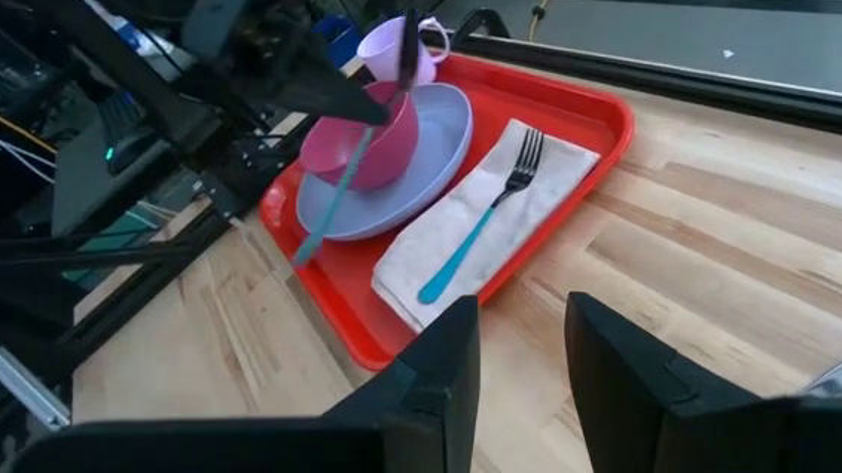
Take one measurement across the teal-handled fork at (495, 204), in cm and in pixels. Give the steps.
Real size ~ 20.1 cm
Endpoints: (431, 302), (542, 136)
Size in pixels = sqrt((542 - 431)**2 + (302 - 136)**2) = 200 px
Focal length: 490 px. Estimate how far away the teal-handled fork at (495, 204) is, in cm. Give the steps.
Distance from the camera = focal length * real size / size in pixels = 490 * 20.1 / 200 = 49.2 cm
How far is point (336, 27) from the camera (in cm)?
314.2
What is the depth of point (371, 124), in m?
0.34
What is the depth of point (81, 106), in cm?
302.0
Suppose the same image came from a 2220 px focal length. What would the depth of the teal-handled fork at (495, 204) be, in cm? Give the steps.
Distance from the camera = focal length * real size / size in pixels = 2220 * 20.1 / 200 = 223.1 cm
